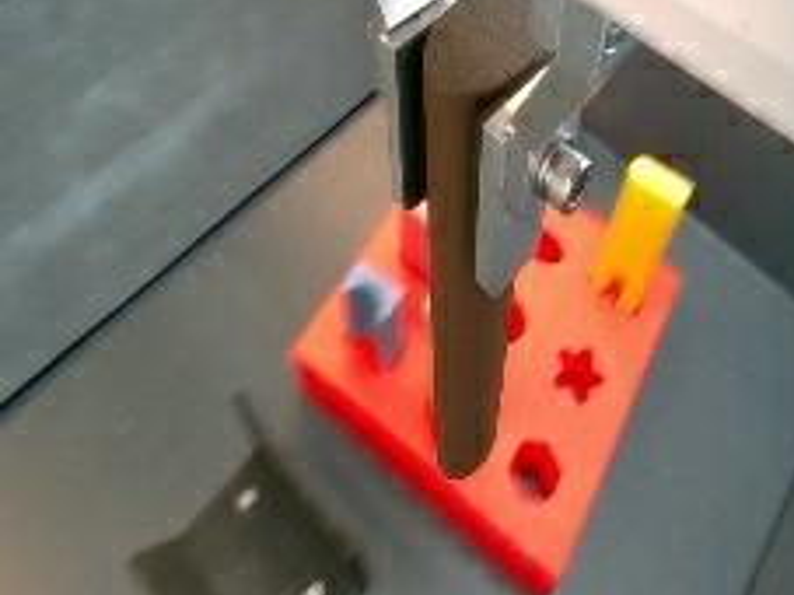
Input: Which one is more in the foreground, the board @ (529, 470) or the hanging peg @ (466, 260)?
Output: the hanging peg
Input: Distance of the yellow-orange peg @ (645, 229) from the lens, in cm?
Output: The yellow-orange peg @ (645, 229) sits about 38.6 centimeters away.
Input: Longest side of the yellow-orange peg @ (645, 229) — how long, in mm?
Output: 99 millimeters or so.
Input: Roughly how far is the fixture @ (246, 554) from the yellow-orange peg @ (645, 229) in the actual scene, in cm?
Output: Straight line: 33.6 centimeters.
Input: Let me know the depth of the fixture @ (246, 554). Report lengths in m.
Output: Roughly 0.395 meters from the viewpoint.
